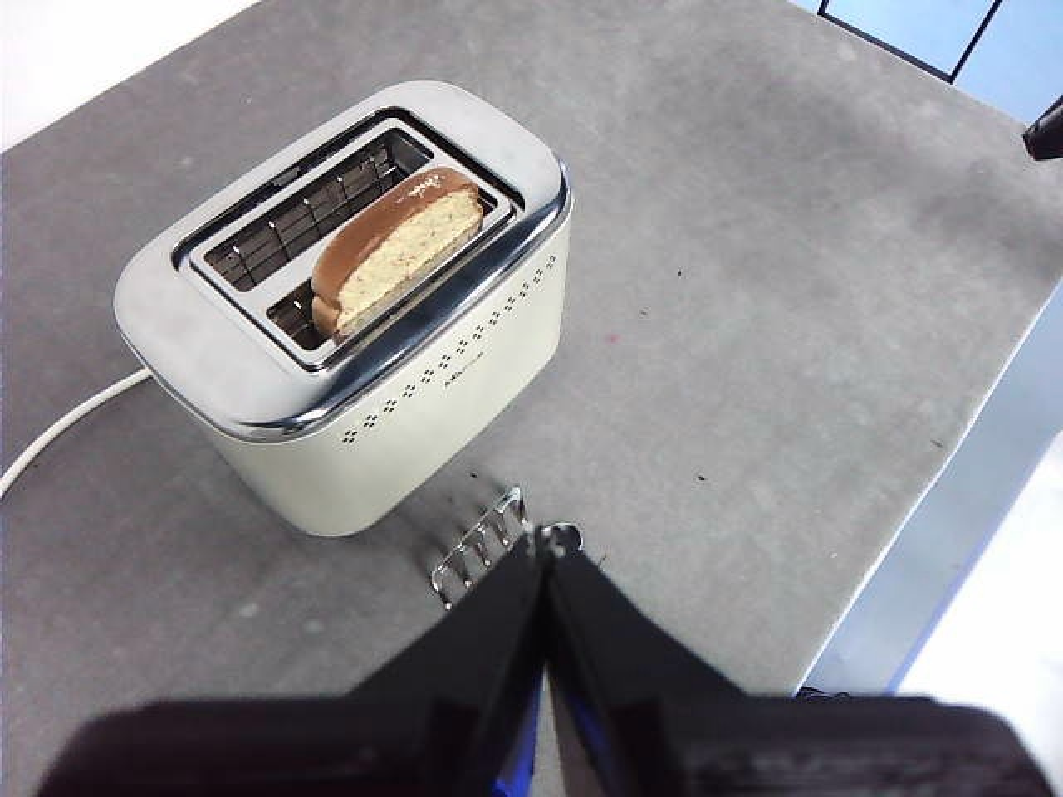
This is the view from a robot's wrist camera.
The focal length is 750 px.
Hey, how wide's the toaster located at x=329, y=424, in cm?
25.5 cm.
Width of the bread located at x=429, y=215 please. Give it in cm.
4.6 cm.
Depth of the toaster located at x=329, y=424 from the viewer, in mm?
378 mm.
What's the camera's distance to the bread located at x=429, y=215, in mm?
395 mm.
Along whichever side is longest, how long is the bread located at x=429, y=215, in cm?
10.8 cm.
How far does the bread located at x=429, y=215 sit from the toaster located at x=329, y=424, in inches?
4.7 in.
